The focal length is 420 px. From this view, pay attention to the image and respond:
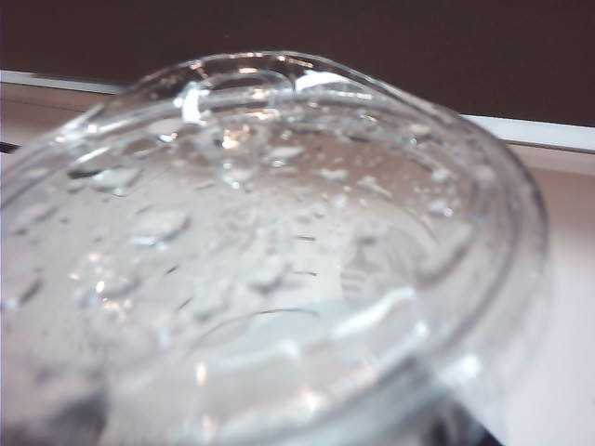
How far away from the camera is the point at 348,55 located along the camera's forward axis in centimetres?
30.9

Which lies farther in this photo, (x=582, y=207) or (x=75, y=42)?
(x=75, y=42)

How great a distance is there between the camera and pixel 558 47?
245mm

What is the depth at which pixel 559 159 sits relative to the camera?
274 millimetres

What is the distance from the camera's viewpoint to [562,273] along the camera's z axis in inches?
7.52

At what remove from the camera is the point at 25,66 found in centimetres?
50.8

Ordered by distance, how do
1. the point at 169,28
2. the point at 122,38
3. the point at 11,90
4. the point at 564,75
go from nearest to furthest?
the point at 564,75 < the point at 169,28 < the point at 122,38 < the point at 11,90

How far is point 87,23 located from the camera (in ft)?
1.356

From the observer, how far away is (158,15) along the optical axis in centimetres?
36.8

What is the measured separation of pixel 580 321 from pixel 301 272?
12.3 cm

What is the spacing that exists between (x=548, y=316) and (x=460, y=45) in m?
0.177

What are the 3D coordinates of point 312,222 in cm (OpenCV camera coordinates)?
(0.6, 0.1, 25.3)

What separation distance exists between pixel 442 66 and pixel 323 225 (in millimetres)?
136

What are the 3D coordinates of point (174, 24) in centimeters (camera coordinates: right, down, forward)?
(-11.0, -16.9, 36.5)

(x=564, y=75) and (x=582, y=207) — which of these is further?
(x=564, y=75)

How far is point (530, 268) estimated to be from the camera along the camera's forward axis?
202 mm

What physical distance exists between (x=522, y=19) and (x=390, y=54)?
0.081m

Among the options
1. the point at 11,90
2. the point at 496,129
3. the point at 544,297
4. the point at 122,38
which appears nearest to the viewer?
the point at 544,297

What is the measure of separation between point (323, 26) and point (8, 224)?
25.2 centimetres

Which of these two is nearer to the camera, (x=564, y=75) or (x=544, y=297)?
(x=544, y=297)

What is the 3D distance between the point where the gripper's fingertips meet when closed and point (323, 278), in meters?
0.122

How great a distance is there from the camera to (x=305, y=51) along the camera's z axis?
1.060ft

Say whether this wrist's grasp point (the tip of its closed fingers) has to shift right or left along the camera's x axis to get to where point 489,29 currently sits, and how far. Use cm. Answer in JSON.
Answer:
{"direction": "right", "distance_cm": 12.1}

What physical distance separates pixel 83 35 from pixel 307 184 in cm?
31.1

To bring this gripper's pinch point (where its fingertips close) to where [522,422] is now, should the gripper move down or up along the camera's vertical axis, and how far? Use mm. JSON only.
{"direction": "down", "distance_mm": 28}

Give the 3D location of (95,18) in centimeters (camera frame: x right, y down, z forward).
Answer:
(-19.8, -19.4, 40.4)

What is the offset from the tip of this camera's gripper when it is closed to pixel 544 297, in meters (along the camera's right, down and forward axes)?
(0.114, -0.004, 0.090)
